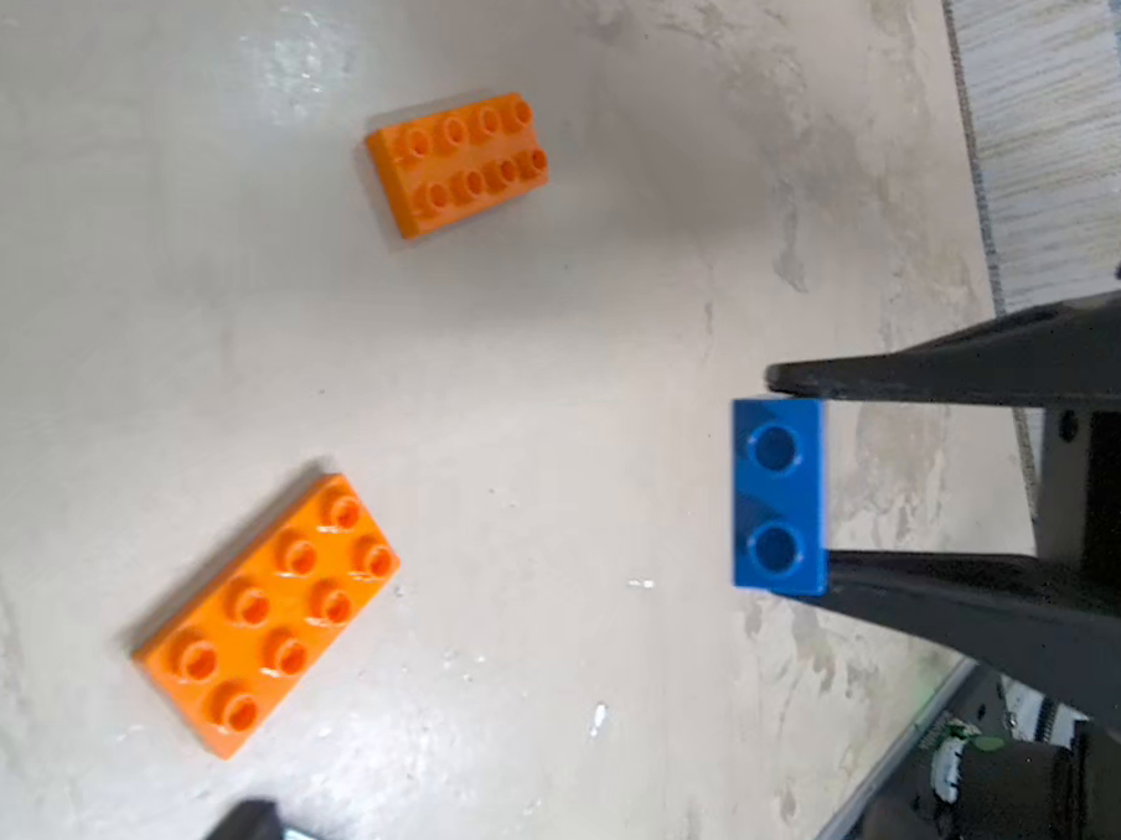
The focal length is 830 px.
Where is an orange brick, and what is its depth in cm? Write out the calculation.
Pixel: (274, 611)
Endpoints: (232, 564), (318, 658)
Apparent span = √((318 - 232)² + (658 - 564)²) = 127 px
True span ≈ 3.0 cm
Depth = focal length × true span / apparent span = 830 × 3.0 / 127 = 19.6 cm
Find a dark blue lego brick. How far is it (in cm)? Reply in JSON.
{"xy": [779, 425], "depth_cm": 15.4}
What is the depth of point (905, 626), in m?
0.157
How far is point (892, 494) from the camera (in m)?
0.480
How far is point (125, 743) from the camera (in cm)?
18.8
